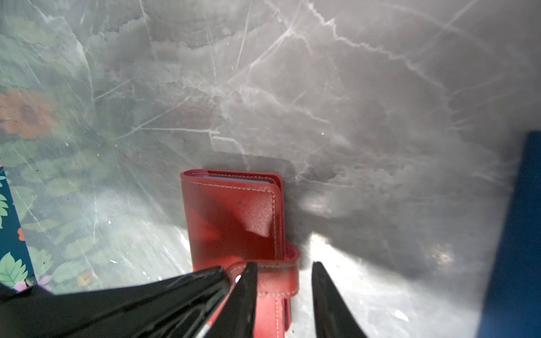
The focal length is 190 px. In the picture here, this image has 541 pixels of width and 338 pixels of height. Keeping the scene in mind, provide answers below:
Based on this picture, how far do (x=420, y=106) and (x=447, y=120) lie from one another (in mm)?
12

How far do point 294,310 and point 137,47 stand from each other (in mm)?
216

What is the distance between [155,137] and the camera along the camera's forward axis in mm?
158

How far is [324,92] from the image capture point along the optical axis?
0.10 m

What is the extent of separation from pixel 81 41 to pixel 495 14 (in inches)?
11.49

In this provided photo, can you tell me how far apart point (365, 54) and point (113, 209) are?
27.2 centimetres

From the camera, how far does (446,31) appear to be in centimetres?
7.4

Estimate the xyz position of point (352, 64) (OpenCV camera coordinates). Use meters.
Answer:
(0.035, -0.044, 0.089)

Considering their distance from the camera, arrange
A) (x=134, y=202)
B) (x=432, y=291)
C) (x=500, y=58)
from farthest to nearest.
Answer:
(x=134, y=202)
(x=432, y=291)
(x=500, y=58)

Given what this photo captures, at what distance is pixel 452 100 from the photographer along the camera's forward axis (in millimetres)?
77

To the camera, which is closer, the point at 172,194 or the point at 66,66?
the point at 172,194

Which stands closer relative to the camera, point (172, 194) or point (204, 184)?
point (204, 184)

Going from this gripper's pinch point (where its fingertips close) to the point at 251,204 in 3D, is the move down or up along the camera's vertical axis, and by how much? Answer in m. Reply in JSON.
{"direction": "up", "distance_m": 0.031}

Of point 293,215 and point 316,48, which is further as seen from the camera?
point 293,215

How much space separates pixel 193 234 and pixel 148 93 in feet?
0.37

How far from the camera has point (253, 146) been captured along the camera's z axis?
0.393ft

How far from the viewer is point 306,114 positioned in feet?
0.34

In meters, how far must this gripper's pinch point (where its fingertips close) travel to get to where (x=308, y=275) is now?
0.03

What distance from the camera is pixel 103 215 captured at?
8.75 inches

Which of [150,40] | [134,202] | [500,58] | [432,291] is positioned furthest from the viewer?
[134,202]

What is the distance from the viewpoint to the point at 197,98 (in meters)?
0.13

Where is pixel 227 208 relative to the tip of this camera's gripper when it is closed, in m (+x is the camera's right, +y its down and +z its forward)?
(-0.030, -0.027, 0.014)

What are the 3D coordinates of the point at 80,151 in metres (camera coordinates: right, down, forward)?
(-0.229, -0.014, 0.218)

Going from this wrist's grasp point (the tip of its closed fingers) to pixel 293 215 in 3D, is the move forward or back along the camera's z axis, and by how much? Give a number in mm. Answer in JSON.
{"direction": "forward", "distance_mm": 22}

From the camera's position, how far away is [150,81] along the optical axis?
148mm

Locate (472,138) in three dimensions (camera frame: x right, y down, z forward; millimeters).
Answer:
(79, -10, 77)

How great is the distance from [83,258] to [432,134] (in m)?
0.42
